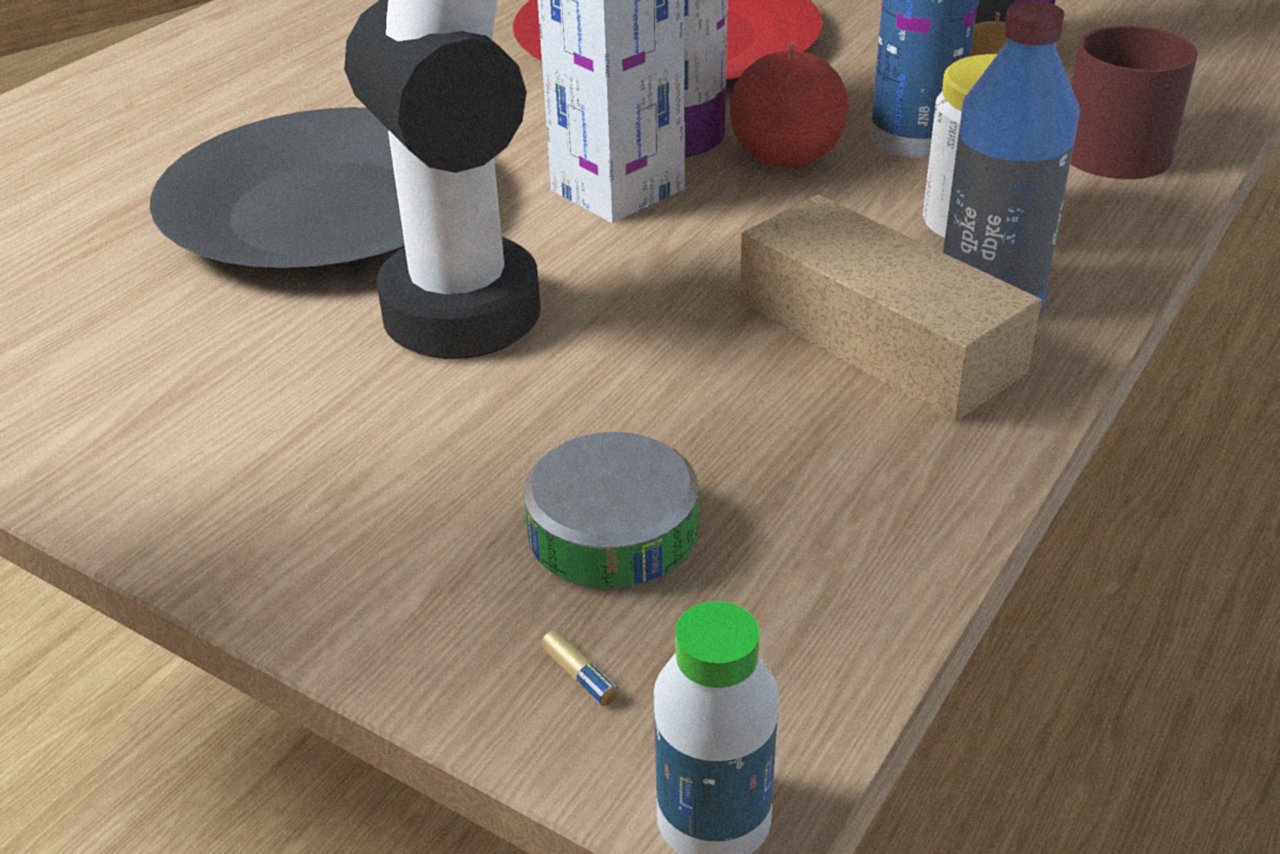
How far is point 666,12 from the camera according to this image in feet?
2.890

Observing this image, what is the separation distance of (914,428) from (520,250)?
0.263 metres

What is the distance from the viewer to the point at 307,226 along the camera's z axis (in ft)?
3.064

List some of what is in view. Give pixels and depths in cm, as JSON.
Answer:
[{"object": "plate", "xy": [285, 192], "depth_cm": 97.2}, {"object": "bottle", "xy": [715, 734], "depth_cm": 49.4}]

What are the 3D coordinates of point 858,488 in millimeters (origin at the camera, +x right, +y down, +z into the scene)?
(113, 32, 715)

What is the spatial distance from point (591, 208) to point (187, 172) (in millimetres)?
284

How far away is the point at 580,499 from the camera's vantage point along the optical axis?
66.0 centimetres

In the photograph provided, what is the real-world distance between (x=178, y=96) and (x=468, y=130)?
1.578 ft

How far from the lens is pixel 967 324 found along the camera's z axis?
2.430 feet

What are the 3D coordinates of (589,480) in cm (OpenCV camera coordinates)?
(-2.4, 2.6, 67.1)

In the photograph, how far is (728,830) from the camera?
1.731ft

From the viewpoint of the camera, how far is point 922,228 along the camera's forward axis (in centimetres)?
92.2

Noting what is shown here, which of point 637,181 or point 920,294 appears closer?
point 920,294

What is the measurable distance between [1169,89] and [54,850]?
1.129m

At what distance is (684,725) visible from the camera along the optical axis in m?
0.497

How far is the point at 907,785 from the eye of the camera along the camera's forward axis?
129.6cm

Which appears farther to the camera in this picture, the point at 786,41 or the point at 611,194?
the point at 786,41

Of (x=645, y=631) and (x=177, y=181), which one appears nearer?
(x=645, y=631)
